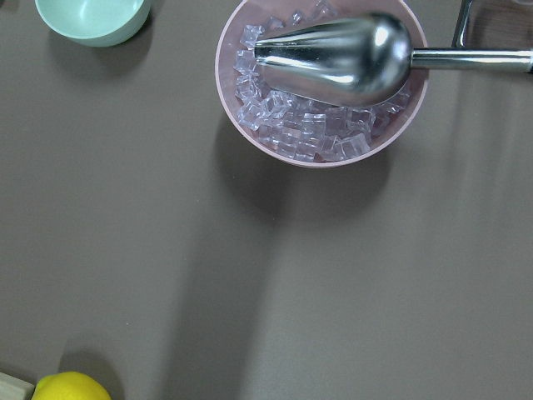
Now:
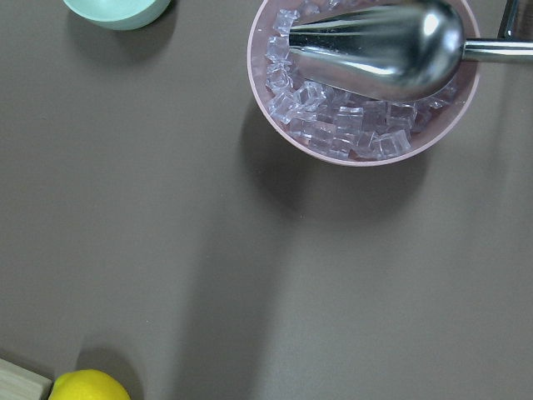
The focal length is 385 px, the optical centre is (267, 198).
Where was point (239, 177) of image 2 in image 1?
[214, 182]
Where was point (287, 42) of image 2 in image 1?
[253, 54]
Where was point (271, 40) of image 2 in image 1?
[239, 53]
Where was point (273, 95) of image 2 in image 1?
[242, 104]
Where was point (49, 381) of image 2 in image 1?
[31, 385]
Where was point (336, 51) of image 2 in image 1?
[298, 62]
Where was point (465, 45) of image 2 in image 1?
[413, 54]
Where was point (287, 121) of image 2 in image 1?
[256, 128]
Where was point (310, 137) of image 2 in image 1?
[278, 142]
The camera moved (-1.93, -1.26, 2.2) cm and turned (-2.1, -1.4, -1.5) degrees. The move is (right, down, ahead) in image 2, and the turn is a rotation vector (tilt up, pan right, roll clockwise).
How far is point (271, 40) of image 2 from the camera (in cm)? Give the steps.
Match in image 1: (239, 53)
Lens distortion: small
With the camera's turn undone = (239, 53) rotated by (2.1, 1.4, 1.5) degrees = (252, 36)
Disparity in x = 252 - 271 = -19 px
Pixels from centre = 252 - 267 = -15 px
Depth = (focal length * move right - pixels from centre * move ahead) / disparity = (385 * (-1.93) - (-15) * 2.2) / (-19) = (-743.05 - (-33)) / (-19) = -710.05 / (-19) = 37.4 cm
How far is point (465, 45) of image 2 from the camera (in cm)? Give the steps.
Match in image 1: (413, 54)
Lens distortion: small
With the camera's turn undone = (413, 54) rotated by (2.1, 1.4, 1.5) degrees = (430, 40)
Disparity in x = 430 - 465 = -35 px
Pixels from centre = 430 - 267 = 163 px
Depth = (focal length * move right - pixels from centre * move ahead) / disparity = (385 * (-1.93) - 163 * 2.2) / (-35) = (-743.05 - 358.6) / (-35) = -1101.65 / (-35) = 31.5 cm
